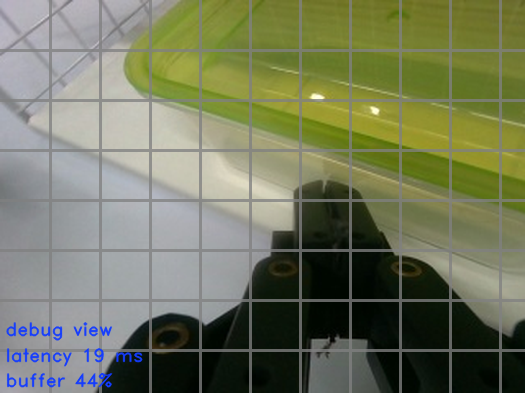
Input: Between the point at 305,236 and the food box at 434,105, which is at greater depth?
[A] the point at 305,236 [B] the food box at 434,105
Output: [B]
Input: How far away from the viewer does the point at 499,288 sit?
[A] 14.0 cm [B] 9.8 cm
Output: [B]
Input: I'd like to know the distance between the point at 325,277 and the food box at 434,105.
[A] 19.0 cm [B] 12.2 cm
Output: [B]
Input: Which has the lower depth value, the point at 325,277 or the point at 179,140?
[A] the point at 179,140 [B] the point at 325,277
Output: [B]
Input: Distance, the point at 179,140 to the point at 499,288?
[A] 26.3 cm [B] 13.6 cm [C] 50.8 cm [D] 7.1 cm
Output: [B]
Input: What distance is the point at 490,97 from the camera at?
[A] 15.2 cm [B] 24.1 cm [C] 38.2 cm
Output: [A]
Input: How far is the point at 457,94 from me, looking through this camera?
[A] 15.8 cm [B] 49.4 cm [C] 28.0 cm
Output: [A]
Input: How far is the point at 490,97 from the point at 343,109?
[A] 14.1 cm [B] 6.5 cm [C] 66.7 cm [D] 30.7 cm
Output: [B]
